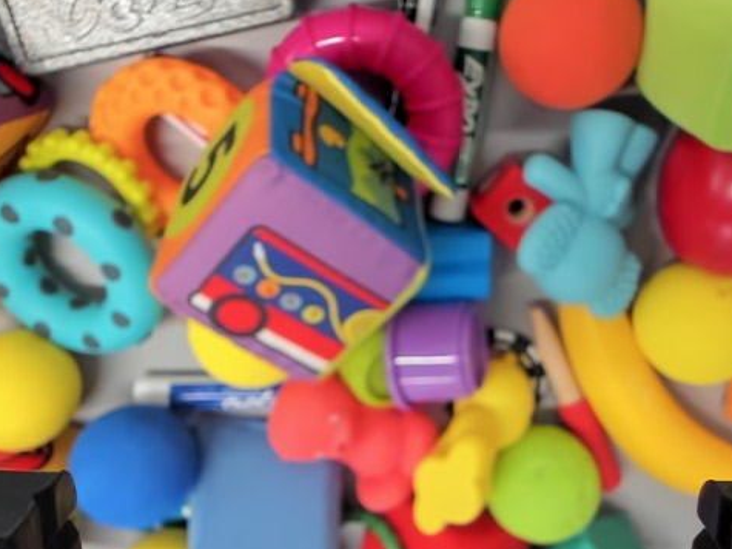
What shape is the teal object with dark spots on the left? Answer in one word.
Ring
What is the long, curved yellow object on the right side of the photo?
It is a toy banana.
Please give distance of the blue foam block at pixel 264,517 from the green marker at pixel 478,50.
approximately 25.7 cm
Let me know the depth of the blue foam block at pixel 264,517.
approximately 40.8 cm
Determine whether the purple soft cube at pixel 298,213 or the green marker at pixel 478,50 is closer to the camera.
the purple soft cube
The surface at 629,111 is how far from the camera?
approximately 37.9 cm
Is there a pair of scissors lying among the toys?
No, there are no scissors.
